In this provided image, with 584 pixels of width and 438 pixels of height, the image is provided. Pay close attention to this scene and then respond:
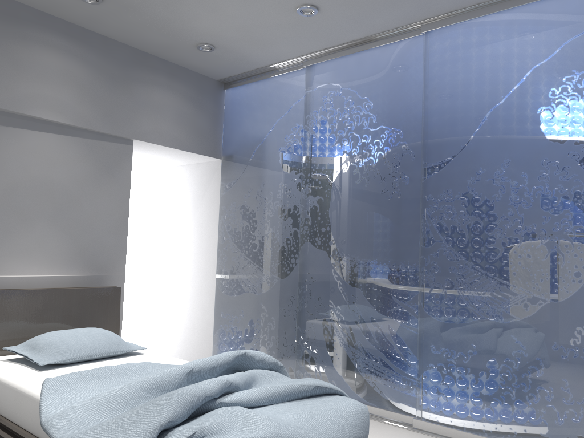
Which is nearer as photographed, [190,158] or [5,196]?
[5,196]

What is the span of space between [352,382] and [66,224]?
7.83 feet

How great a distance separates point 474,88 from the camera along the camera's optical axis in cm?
323

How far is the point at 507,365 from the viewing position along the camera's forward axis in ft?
9.73

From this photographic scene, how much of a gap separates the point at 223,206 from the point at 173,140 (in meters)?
0.78

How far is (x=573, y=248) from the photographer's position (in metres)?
2.79

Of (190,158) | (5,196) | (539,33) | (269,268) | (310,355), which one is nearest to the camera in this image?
(539,33)

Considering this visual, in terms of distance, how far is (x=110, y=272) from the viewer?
3965 millimetres

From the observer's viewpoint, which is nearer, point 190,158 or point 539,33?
point 539,33

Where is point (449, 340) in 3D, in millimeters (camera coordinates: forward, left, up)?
(3203, -999, -771)

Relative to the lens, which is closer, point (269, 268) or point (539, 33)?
point (539, 33)

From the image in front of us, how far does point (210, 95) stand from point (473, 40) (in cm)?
246

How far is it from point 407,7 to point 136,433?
2941 mm

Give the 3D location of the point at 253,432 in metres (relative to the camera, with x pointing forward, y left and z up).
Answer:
(1.78, 0.14, -0.75)

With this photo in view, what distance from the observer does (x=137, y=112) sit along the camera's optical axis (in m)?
4.14

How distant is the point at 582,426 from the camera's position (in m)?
2.70

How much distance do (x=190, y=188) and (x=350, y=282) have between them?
2.18m

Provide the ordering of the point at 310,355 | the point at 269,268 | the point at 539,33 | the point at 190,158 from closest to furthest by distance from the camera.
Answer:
the point at 539,33, the point at 310,355, the point at 269,268, the point at 190,158

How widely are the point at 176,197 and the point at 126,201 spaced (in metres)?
1.21

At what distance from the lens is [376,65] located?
3.75m

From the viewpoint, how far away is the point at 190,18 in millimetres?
3575

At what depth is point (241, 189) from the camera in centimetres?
462

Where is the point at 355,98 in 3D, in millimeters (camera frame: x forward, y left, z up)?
(3854, -480, 915)
